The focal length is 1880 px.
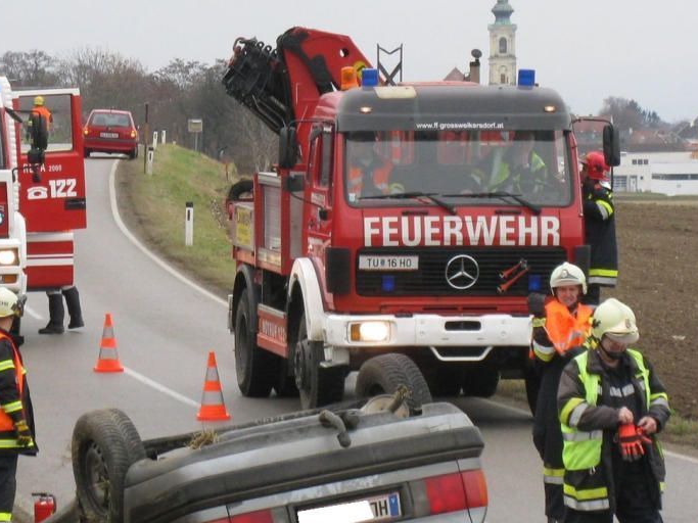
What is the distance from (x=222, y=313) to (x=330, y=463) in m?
21.6

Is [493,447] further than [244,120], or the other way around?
[244,120]

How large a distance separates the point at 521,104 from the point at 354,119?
4.90 feet

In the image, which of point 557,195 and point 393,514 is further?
point 557,195

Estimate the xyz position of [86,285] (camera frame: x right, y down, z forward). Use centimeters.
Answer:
(-457, 41, 3256)

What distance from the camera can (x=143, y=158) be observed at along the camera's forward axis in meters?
63.3

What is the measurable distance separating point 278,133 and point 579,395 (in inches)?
379

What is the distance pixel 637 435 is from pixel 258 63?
33.6 ft

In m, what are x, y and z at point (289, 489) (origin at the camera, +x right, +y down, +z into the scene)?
(-0.22, 0.86, 7.04)

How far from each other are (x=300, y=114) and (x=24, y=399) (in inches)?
358

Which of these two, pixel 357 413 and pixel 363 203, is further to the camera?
pixel 363 203

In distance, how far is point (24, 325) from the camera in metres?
27.0

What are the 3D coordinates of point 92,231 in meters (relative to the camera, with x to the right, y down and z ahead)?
(-5.83, -0.69, 42.62)

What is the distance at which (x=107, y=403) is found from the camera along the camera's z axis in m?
18.8

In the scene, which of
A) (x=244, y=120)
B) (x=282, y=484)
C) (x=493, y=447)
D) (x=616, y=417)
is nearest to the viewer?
(x=282, y=484)

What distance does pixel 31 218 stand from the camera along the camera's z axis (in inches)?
993

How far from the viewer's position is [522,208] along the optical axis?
16445 millimetres

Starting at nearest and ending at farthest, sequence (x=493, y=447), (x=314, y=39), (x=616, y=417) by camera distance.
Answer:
(x=616, y=417) < (x=493, y=447) < (x=314, y=39)

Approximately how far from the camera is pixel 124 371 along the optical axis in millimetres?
21574

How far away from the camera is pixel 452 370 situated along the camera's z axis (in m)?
17.8

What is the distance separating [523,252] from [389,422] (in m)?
9.16

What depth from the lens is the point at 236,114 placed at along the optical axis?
8015cm

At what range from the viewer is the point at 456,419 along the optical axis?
293 inches
